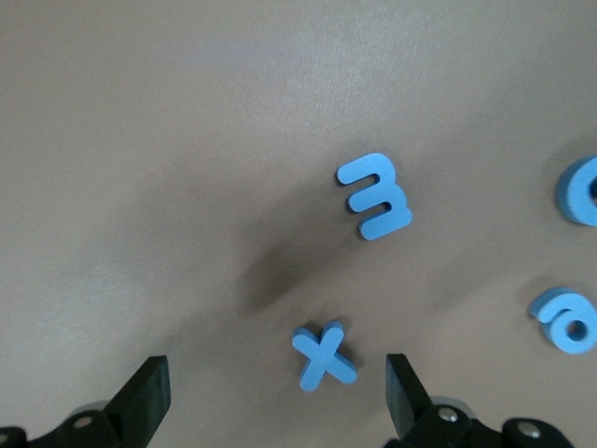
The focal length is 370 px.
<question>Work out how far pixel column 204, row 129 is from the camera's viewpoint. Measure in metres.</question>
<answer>About 0.167 m</answer>
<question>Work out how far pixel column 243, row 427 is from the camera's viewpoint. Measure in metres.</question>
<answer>About 0.199 m</answer>
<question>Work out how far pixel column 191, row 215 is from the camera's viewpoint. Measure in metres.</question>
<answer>About 0.176 m</answer>
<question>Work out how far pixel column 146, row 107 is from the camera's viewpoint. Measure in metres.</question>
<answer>About 0.166 m</answer>
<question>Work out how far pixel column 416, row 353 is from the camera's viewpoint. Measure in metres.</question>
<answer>About 0.187 m</answer>
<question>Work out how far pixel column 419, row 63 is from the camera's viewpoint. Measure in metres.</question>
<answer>About 0.159 m</answer>
